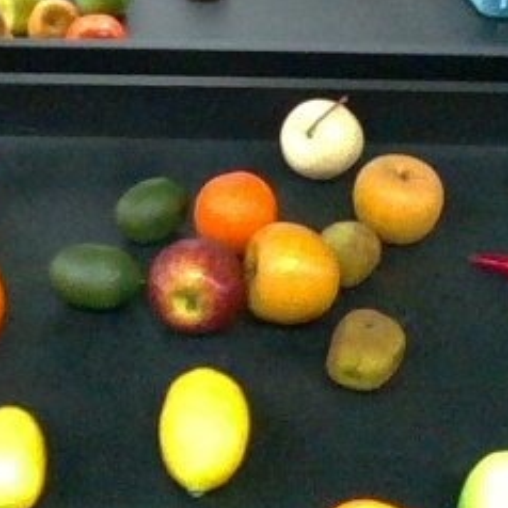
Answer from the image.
- Give the depth of the lemon @ (208, 421) relative to the camera. I need it in cm. No need to be exact. Reply in plain English.
- Roughly 57 cm from the viewpoint.
- Give the depth of the red apple @ (197, 287) relative to the camera. I need it in cm. No need to be exact. Reply in plain English.
- Roughly 68 cm from the viewpoint.
- In the real world, how wide is the lemon @ (208, 421)? I need it in cm. No need to be exact. Reply in plain English.
- Approximately 6 cm.
- How wide does the hand have to open to take the red apple @ (197, 287)? I need it in cm. No need to be exact. Reply in plain English.
- 8 cm
- Checking: how far is the lemon @ (208, 421) from the red apple @ (197, 287)? I need it in cm. No need to be exact. Reply in plain English.
- Best guess: 14 cm.
